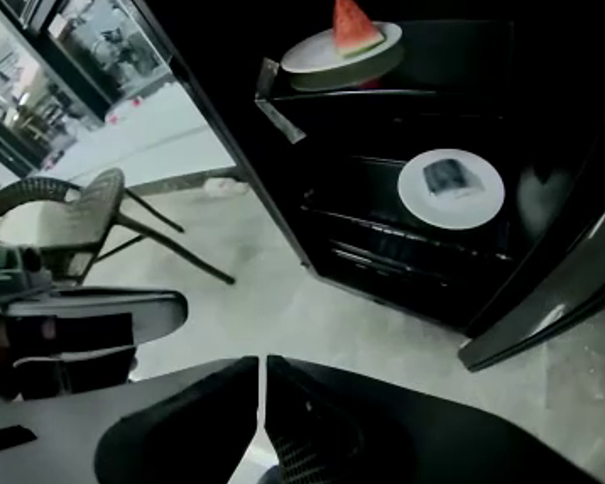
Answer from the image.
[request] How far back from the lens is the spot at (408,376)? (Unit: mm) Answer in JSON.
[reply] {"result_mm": 477}
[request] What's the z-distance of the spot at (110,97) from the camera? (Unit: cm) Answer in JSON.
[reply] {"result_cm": 106.3}
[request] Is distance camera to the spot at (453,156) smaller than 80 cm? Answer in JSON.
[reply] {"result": true}
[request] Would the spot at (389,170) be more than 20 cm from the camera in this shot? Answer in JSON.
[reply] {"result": true}
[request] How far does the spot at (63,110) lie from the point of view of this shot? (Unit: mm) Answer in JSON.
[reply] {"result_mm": 1189}
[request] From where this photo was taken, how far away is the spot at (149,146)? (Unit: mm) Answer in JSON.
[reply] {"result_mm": 853}
